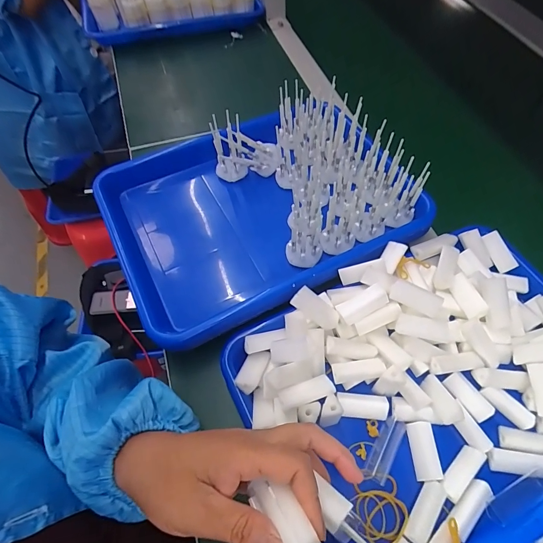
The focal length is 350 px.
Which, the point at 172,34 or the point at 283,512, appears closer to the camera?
the point at 283,512

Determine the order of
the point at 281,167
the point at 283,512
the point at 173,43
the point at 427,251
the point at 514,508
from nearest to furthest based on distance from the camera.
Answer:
the point at 283,512 → the point at 514,508 → the point at 427,251 → the point at 281,167 → the point at 173,43

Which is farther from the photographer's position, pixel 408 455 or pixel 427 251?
pixel 427 251

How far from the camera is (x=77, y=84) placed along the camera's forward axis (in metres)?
0.925

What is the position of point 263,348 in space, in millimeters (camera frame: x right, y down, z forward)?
(-7, 73, 325)

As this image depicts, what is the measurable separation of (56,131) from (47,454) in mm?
978

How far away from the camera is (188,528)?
0.620 ft

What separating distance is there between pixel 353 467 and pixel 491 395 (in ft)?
0.560

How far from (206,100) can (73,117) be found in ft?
1.497

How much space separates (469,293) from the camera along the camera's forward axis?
0.323 metres

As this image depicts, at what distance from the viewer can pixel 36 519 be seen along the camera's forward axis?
20.9cm

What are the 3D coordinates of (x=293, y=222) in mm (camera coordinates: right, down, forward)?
(26, -55, 395)

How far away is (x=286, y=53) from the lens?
71.2 cm

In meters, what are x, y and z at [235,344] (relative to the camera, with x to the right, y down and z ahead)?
(-0.033, 0.069, 0.325)

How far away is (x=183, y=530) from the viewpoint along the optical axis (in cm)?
19.0

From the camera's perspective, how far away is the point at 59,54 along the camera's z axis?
0.871m

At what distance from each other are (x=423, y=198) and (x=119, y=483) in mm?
371

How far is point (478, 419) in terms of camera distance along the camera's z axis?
0.960 ft

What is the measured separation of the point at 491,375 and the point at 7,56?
111.5 centimetres

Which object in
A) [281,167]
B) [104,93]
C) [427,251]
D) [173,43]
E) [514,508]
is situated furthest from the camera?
[104,93]

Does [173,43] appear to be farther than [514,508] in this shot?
Yes

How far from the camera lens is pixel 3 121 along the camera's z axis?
3.128ft

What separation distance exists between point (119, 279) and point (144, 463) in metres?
0.600
